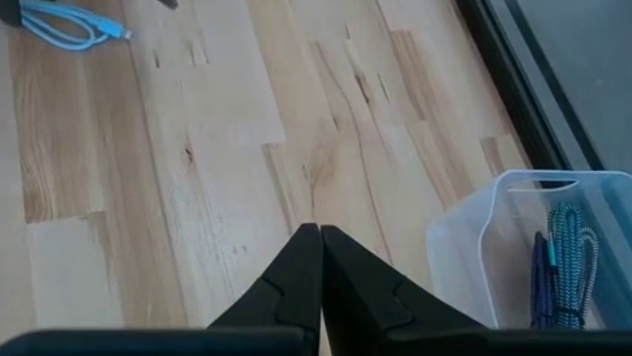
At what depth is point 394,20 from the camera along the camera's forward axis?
1.324 ft

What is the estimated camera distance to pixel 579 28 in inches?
84.39

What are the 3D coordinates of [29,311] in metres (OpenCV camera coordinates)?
(-0.157, 0.073, 0.220)

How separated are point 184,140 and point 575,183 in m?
0.28

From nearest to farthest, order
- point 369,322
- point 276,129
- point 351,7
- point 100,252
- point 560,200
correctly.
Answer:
point 369,322, point 100,252, point 276,129, point 560,200, point 351,7

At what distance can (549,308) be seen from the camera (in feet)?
1.02

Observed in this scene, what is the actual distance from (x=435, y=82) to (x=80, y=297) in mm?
331

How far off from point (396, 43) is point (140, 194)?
0.26 meters

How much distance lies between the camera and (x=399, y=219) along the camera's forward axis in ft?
1.08

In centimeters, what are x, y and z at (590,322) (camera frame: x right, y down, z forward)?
(21.5, 11.4, 35.4)

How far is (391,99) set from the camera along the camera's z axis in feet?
1.21

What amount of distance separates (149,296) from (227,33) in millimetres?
206

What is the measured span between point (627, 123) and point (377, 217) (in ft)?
7.10

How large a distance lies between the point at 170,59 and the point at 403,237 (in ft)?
0.72

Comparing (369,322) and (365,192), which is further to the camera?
(365,192)

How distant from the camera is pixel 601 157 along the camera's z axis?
1.86 metres

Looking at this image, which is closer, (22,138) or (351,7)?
(22,138)

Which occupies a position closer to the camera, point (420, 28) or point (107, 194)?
point (107, 194)

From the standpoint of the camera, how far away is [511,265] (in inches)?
13.83

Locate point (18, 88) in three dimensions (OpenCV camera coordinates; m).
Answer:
(-0.192, -0.058, 0.256)

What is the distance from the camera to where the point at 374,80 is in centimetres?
36.9

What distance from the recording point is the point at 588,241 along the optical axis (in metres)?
0.34

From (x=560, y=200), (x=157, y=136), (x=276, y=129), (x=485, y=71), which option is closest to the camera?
(x=157, y=136)
